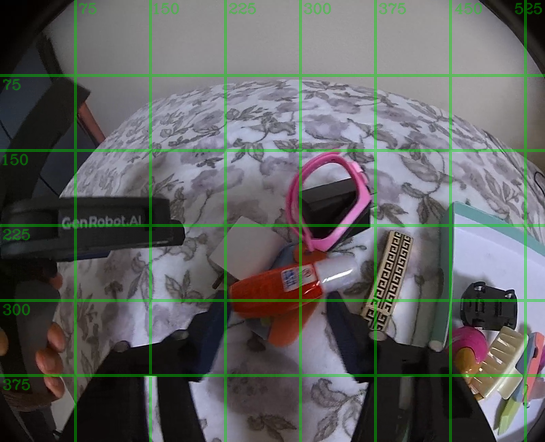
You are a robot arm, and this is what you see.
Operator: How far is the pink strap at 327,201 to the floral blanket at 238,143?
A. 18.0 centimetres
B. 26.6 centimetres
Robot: A.
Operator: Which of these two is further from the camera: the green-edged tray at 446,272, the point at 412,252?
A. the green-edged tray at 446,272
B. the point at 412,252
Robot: B.
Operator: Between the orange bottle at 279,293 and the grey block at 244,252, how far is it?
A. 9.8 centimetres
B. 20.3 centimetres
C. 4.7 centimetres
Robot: C.
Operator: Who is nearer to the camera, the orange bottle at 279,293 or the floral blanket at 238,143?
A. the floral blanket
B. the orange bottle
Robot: B.
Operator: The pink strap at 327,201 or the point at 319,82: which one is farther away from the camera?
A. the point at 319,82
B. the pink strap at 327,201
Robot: A.
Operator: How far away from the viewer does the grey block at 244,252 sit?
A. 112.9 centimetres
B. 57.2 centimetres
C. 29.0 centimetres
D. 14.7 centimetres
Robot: D.
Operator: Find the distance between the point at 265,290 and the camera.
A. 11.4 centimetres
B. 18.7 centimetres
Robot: A.
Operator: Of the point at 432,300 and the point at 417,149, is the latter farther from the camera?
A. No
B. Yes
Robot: B.
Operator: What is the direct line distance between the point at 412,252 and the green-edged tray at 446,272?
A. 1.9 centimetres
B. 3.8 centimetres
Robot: B.
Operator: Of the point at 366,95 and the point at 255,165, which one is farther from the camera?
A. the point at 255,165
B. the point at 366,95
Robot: B.
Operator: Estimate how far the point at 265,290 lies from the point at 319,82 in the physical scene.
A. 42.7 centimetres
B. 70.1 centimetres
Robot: A.
